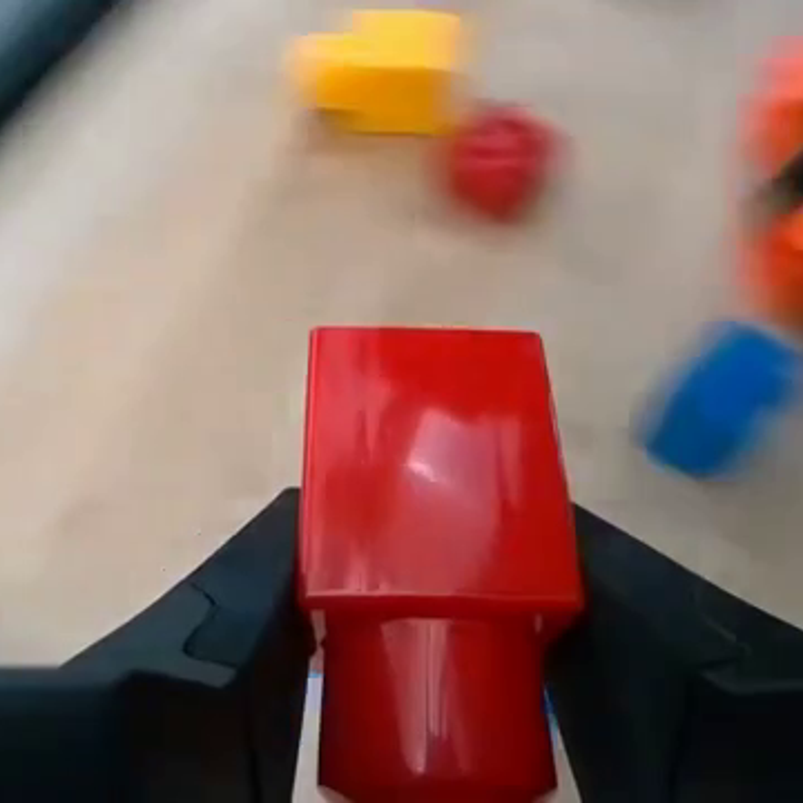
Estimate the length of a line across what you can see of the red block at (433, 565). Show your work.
Physical size: about 3.2 cm
Opposite edges: (297, 565), (578, 565)
Apparent size = 578 - 297 = 281 px
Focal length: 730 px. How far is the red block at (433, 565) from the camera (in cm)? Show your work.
Distance = focal length * physical size / apparent size = 730 * 3.2 / 281 = 8.3 cm
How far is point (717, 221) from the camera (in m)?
0.249
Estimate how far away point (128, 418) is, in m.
0.230
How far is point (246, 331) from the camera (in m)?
0.242
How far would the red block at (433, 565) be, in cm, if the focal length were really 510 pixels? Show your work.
Distance = focal length * physical size / apparent size = 510 * 3.2 / 281 = 5.8 cm
